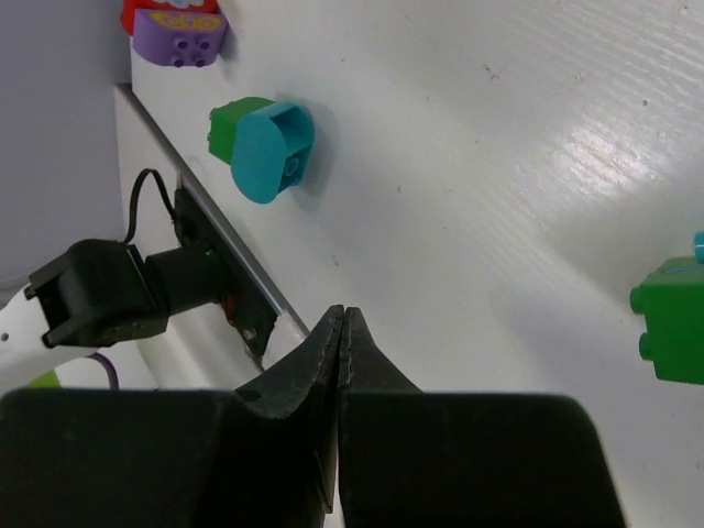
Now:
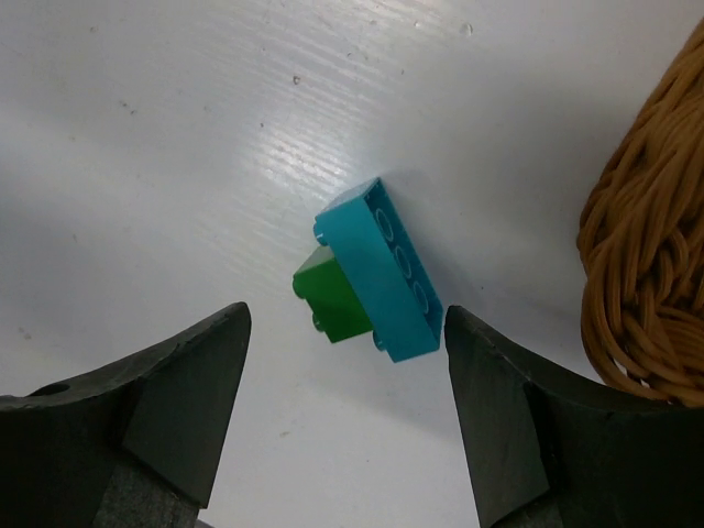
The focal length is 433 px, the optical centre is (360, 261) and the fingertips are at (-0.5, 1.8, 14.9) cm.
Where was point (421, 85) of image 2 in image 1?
out of view
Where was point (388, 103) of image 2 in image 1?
out of view
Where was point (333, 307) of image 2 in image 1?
[674, 336]
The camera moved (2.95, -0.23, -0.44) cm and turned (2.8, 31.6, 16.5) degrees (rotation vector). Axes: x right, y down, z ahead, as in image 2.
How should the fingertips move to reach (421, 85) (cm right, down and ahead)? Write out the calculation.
In image 1: out of view, so can't triangulate
Depth ≈ 15.4 cm
Right of the camera = (x - centre x) * depth / focal length = (421 - 360) * 15.4 / 433 = 2.2 cm
Down from the camera = (y - centre y) * depth / focal length = (85 - 261) * 15.4 / 433 = -6.3 cm
From the fingertips = (right, down, depth) - fingertips = (2.2, -6.3, 15.4) - (-0.5, 1.8, 14.9) = (2.7, -8.1, 0.5) cm
If I closed now, would that point be between the fingertips? no
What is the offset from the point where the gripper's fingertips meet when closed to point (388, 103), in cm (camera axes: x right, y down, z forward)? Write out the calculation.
In image 1: out of view, so can't triangulate
Depth ≈ 15.9 cm
Right of the camera = (x - centre x) * depth / focal length = (388 - 360) * 15.9 / 433 = 1.0 cm
Down from the camera = (y - centre y) * depth / focal length = (103 - 261) * 15.9 / 433 = -5.8 cm
From the fingertips = (right, down, depth) - fingertips = (1.0, -5.8, 15.9) - (-0.5, 1.8, 14.9) = (1.5, -7.6, 1.0) cm
If I closed now, would that point be between the fingertips? no
